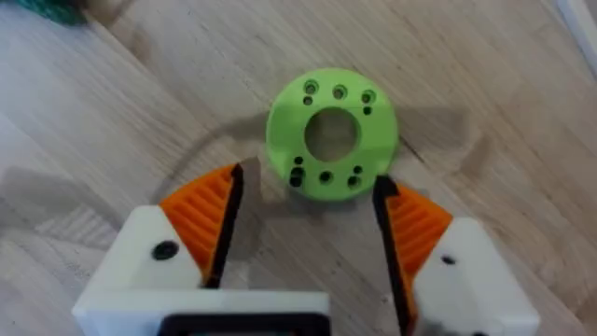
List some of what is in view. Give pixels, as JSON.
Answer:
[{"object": "lime-green ring", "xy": [332, 133]}]

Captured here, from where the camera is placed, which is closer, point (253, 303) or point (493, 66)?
point (253, 303)

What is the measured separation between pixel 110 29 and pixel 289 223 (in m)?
0.18

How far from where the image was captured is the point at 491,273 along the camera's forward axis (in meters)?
0.14

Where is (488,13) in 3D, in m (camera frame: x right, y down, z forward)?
(0.132, -0.106, 0.241)

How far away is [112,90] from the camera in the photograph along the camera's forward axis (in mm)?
235

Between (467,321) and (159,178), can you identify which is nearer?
(467,321)

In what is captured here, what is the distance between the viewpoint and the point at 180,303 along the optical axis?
114mm

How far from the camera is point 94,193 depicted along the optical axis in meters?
0.24

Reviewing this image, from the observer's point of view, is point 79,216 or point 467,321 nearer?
point 467,321

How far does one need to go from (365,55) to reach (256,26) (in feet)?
0.26

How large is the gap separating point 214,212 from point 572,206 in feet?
0.85

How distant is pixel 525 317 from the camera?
12.2 centimetres

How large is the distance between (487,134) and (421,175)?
0.185 feet

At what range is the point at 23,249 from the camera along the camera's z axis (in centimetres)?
24.1

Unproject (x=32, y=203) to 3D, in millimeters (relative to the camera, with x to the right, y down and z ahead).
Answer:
(-190, 29, 239)

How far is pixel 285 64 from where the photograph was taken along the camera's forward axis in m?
0.24

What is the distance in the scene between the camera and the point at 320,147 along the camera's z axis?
0.791 feet
